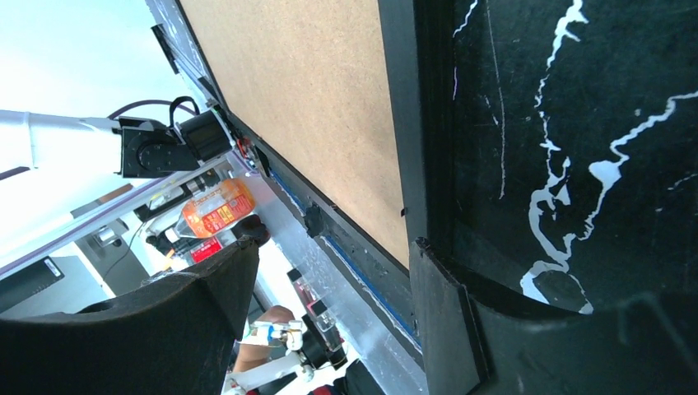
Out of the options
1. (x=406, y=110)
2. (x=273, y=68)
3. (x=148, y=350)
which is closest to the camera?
(x=148, y=350)

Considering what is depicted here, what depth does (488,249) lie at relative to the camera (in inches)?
5.84

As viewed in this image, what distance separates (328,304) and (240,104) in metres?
0.478

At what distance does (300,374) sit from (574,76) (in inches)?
43.02

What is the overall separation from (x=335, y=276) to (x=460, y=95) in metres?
0.391

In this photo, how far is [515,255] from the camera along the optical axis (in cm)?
13.6

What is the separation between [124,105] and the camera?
2.256 ft

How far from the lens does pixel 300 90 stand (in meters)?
0.202

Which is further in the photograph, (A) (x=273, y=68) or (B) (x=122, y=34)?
(B) (x=122, y=34)

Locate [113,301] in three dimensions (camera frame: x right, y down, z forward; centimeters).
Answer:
(-5.3, 2.3, 7.9)

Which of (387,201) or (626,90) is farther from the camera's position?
(387,201)

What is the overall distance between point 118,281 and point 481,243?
3.499 ft

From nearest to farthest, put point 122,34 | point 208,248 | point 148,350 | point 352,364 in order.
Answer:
point 148,350, point 122,34, point 208,248, point 352,364

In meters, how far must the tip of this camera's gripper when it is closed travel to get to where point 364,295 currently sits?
0.245

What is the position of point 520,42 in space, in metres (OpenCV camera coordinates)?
(0.043, -0.040, 0.089)

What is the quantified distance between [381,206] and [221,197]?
692 millimetres

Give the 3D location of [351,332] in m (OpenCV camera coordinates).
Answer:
(0.004, 0.237, 0.642)

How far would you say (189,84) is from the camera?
0.669 metres

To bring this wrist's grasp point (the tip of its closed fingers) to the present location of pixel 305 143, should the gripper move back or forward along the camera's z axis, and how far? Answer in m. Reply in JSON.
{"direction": "forward", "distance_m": 0.094}

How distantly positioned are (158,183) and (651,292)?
2.895ft

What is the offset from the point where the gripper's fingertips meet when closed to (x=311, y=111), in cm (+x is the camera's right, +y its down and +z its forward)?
(-1.4, -6.9, 5.5)

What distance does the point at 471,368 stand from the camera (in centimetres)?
7.6

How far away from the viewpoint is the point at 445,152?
0.428 ft

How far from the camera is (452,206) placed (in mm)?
151

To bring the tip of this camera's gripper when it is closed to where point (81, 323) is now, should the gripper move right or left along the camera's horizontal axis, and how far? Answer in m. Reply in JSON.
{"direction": "left", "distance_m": 0.031}

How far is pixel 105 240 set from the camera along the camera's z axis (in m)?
0.944
